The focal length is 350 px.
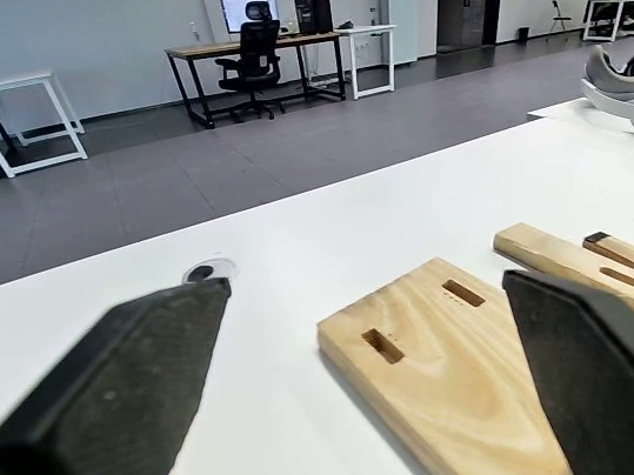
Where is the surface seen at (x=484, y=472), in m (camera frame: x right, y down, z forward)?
(0.079, 0.111, 0.154)

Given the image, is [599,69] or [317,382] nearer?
[317,382]

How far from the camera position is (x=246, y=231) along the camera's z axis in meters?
0.446

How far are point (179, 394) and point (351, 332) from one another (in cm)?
18.1

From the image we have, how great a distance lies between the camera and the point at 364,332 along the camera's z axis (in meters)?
0.240

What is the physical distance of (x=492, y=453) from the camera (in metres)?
0.160

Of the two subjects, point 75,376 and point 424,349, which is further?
point 424,349

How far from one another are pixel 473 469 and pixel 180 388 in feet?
0.505

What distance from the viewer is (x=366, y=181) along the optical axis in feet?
1.729

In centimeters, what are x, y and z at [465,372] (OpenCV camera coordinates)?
(8.9, 8.1, 20.2)

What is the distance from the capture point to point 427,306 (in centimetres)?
25.3

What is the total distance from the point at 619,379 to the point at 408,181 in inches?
19.01

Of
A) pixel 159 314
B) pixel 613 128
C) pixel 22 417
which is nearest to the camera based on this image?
pixel 22 417

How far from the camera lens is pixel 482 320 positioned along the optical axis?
0.234 metres

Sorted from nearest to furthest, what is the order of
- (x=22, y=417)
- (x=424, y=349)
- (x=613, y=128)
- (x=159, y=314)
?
(x=22, y=417) < (x=159, y=314) < (x=424, y=349) < (x=613, y=128)

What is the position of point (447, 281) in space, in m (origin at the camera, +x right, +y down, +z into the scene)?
(0.104, 0.035, 0.275)

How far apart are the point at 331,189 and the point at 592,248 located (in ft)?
1.045

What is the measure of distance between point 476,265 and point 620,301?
0.294 m

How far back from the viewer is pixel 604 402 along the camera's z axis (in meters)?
0.055

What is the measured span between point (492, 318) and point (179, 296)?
22.3cm

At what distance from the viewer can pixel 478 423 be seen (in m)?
0.174

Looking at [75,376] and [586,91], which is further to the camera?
[586,91]

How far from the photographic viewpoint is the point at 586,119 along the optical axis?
0.670 m
